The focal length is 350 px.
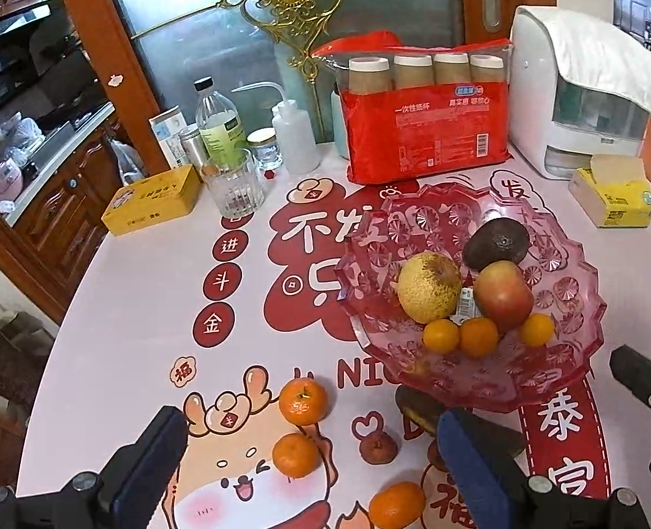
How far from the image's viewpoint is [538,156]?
47.4 cm

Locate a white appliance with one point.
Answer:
[585, 101]

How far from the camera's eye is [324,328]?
1.200 feet

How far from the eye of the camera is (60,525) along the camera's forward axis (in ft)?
0.131

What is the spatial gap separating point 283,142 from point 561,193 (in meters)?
0.468

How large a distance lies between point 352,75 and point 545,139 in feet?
1.010

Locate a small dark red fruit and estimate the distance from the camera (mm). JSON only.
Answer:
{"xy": [378, 449], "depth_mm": 247}

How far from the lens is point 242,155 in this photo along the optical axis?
1.883 feet

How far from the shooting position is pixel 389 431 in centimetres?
27.9

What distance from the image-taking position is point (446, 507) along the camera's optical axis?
0.223 metres

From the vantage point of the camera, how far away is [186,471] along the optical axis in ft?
0.894

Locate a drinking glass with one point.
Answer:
(234, 188)

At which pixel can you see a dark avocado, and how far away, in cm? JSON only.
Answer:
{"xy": [496, 244], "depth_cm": 33.2}

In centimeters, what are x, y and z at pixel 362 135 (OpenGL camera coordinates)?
(5.3, 18.2, -46.1)

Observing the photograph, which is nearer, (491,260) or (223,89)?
(491,260)

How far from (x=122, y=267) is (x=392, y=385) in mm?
462

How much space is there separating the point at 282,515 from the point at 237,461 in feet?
0.227

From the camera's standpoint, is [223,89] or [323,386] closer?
[323,386]

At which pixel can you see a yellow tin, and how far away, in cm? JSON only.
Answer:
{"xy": [150, 207], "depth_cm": 54.4}

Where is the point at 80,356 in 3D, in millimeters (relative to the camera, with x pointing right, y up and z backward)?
(-352, -119, -392)

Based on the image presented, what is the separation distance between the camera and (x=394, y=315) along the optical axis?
33.4cm

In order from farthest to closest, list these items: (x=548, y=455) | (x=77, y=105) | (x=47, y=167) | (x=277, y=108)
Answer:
(x=77, y=105) → (x=47, y=167) → (x=277, y=108) → (x=548, y=455)

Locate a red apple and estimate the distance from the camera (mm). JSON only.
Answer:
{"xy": [504, 297], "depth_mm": 292}
